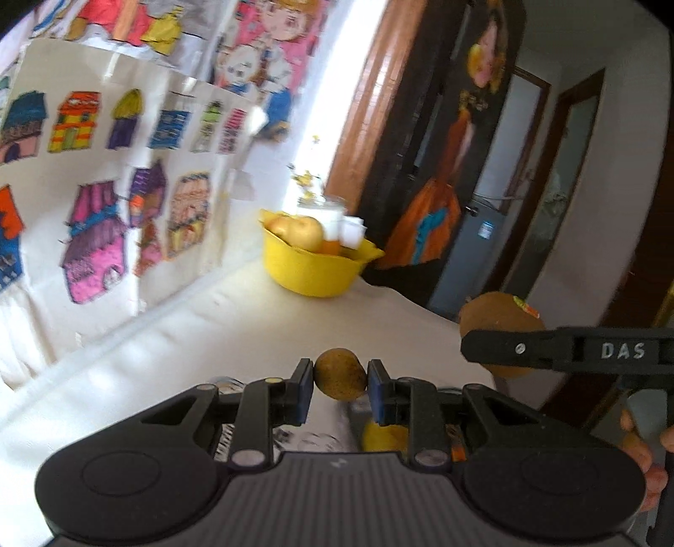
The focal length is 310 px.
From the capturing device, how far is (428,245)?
1.24 metres

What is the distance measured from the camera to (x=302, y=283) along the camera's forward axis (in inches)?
19.50

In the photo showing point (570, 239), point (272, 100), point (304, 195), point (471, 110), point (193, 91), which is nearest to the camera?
point (193, 91)

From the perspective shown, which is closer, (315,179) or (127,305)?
(127,305)

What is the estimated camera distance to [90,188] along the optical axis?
0.19 metres

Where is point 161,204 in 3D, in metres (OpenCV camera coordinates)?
(-0.191, -0.093, 0.286)

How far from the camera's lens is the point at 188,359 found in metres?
0.32

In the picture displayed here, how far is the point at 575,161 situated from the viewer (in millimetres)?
1649

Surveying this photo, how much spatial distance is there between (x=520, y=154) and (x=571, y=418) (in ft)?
6.73

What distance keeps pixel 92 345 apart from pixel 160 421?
272 millimetres

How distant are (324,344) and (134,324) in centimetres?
25.4

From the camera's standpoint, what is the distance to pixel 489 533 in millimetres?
35

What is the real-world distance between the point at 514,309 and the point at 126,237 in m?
0.33

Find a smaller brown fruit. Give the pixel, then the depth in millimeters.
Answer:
[340,374], 144 millimeters

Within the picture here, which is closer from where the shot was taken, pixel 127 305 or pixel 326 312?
pixel 127 305

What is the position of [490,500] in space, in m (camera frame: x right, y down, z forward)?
(0.027, 0.038, 0.042)

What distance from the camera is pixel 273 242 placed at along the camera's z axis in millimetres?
474

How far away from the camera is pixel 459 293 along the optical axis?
2.03 metres
